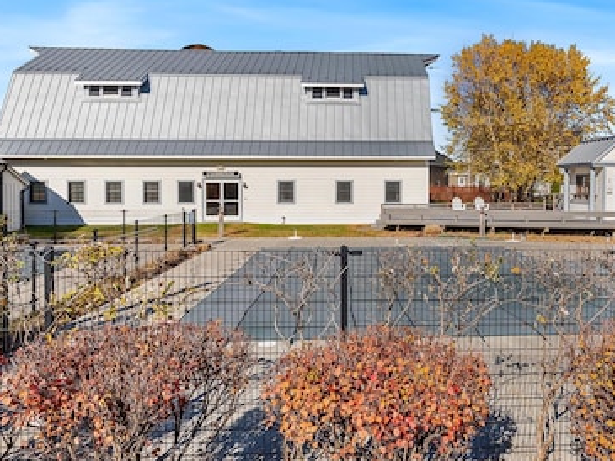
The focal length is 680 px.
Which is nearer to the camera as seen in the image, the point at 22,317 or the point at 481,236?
the point at 22,317

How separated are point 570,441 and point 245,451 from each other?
3.03 meters

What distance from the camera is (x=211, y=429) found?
6790 mm

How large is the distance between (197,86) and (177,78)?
112 centimetres

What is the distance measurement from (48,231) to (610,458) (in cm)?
2911

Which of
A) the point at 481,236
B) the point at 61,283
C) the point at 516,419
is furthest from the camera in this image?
the point at 481,236

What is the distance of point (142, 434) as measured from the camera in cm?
454

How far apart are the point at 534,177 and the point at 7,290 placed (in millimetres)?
35024

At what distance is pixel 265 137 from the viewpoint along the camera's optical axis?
32313 millimetres

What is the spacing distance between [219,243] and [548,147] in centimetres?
2317

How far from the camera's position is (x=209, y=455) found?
630 cm

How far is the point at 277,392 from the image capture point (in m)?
4.54

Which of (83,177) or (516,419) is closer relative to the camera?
(516,419)

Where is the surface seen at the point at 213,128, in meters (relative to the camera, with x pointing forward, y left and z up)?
(32.76, 4.42, 4.87)

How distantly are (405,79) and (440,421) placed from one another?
3097cm

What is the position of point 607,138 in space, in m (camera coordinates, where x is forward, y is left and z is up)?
(30.52, -14.20, 4.33)

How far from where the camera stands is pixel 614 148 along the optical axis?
2917 centimetres

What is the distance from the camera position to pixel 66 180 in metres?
32.5

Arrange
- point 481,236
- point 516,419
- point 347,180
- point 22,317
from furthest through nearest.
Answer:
point 347,180 → point 481,236 → point 22,317 → point 516,419

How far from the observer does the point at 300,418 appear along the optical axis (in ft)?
14.5

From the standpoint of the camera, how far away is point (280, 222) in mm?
31938

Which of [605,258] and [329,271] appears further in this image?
[329,271]

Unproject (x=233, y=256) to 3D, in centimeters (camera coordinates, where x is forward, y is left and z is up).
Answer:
(1970, 205, -71)
